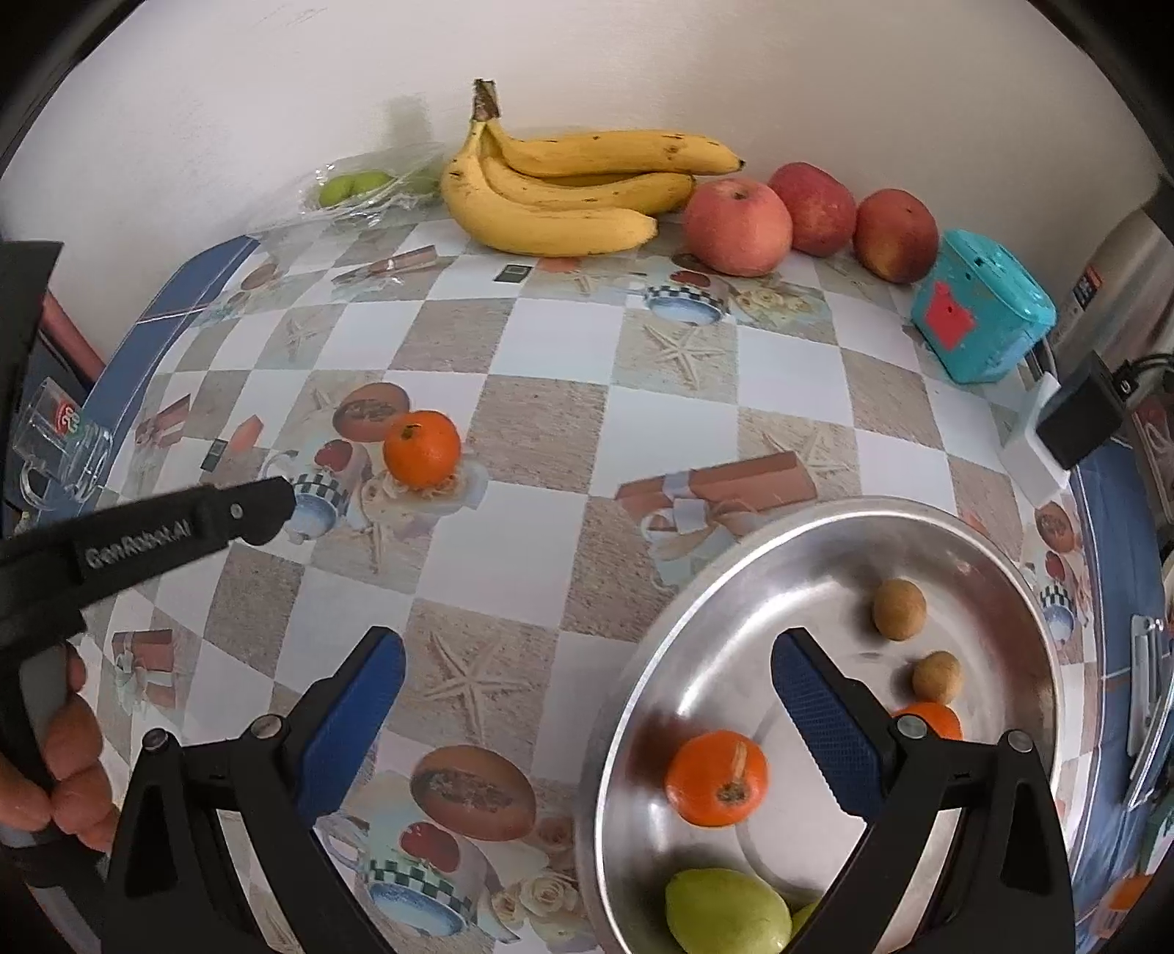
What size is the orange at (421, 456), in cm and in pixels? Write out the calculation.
Real size ≈ 3.5 cm
Opposite edges: (421, 410), (421, 489)
Size in the image = 489 - 410 = 79 px
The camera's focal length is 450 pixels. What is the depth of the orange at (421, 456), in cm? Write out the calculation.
Distance = focal length · real size / size in the image = 450 · 3.5 / 79 = 19.9 cm
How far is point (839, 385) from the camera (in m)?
0.219
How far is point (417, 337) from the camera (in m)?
0.251
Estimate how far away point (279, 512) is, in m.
0.156
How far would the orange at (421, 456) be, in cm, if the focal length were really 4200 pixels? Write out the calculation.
Distance = focal length · real size / size in the image = 4200 · 3.5 / 79 = 186.1 cm
